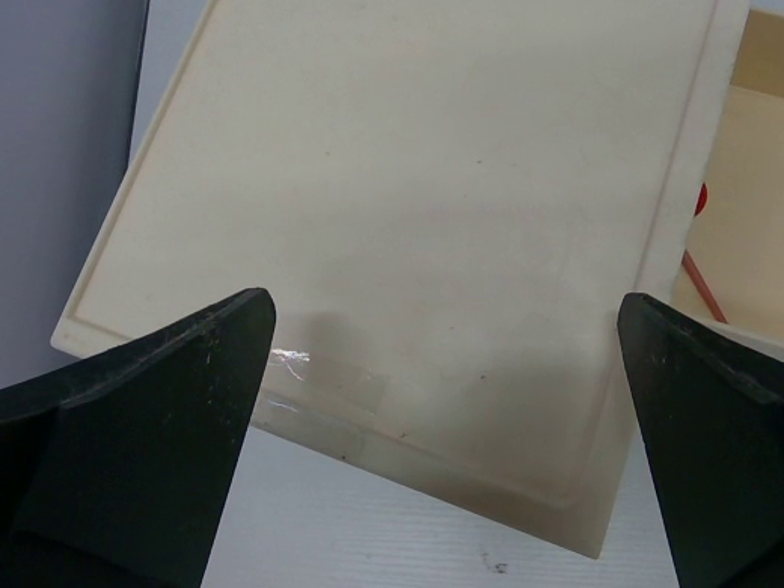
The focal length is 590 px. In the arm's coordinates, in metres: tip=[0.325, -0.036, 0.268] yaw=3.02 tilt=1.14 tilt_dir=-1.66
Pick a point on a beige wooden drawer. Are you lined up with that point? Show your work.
Beige wooden drawer: pixel (434, 124)
Where the gripper would land if it went straight down: (452, 311)
Error right in the image: about -0.006 m
Error up in the image: about 0.056 m
Image right, in the arm's axes = (cos(yaw), sin(yaw)) = (cos(3.02), sin(3.02)) = (-0.993, 0.121)
Image up, in the arm's axes = (-sin(yaw), cos(yaw)) = (-0.121, -0.993)
Move = error right * image right + error up * image up = -0.006 * (-0.993, 0.121) + 0.056 * (-0.121, -0.993) = (-0.001, -0.056) m
Goal = tip + move = (0.325, -0.036) + (-0.001, -0.056) = (0.324, -0.092) m
Distance to move = sqrt((-0.001)^2 + (-0.056)^2) = 0.056 m
Lined up (within 0.02 m)? 0.056 >= 0.02, so no
